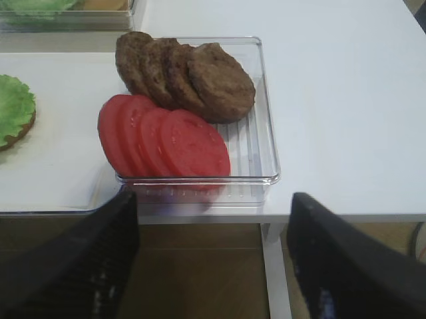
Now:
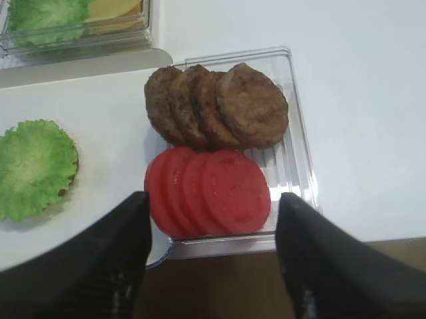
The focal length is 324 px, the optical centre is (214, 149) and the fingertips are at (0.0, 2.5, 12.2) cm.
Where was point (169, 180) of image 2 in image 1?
[126, 117]
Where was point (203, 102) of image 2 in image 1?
[173, 62]
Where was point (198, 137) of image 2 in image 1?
[163, 93]
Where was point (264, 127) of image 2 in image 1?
[230, 97]
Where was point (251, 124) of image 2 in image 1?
[218, 90]
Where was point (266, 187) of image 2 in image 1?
[227, 157]
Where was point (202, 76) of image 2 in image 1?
[176, 46]
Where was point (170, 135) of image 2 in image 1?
[136, 86]
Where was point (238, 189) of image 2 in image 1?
[198, 147]
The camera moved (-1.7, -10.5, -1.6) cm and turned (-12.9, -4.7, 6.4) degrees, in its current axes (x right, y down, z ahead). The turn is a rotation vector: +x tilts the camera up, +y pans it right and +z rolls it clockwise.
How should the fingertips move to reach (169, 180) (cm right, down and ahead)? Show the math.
Same point in image 1: (126, 117)
Lens distortion: small
With the camera's turn undone = (126, 117) rotated by (12.9, 4.7, -6.4) degrees = (143, 51)
Disparity in y = 51 - 180 = -129 px
Pixels from centre = 51 - 149 = -98 px
Depth = (focal length * move down - pixels from centre * move ahead) / disparity = (324 * (-10.5) - (-98) * (-1.6)) / (-129) = (-3402 - 156.8) / (-129) = -3558.8 / (-129) = 27.6 cm
Right of the camera = (x - centre x) * depth / focal length = (169 - 214) * 27.6 / 324 = -3.8 cm
Down from the camera = (y - centre y) * depth / focal length = (180 - 149) * 27.6 / 324 = 2.6 cm
From the fingertips = (right, down, depth) - fingertips = (-3.8, 2.6, 27.6) - (0.0, 2.5, 12.2) = (-3.8, 0.1, 15.4) cm
Would closing now pinch that exact spot? no
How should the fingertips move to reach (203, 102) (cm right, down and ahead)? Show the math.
Same point in image 1: (173, 62)
Lens distortion: small
With the camera's turn undone = (173, 62) rotated by (12.9, 4.7, -6.4) degrees = (183, -17)
Disparity in y = -17 - 102 = -119 px
Pixels from centre = -17 - 149 = -166 px
Depth = (focal length * move down - pixels from centre * move ahead) / disparity = (324 * (-10.5) - (-166) * (-1.6)) / (-119) = (-3402 - 265.6) / (-119) = -3667.6 / (-119) = 30.8 cm
Right of the camera = (x - centre x) * depth / focal length = (203 - 214) * 30.8 / 324 = -1.0 cm
Down from the camera = (y - centre y) * depth / focal length = (102 - 149) * 30.8 / 324 = -4.5 cm
From the fingertips = (right, down, depth) - fingertips = (-1.0, -4.5, 30.8) - (0.0, 2.5, 12.2) = (-1.0, -7.0, 18.6) cm
Would closing now pinch that exact spot? no
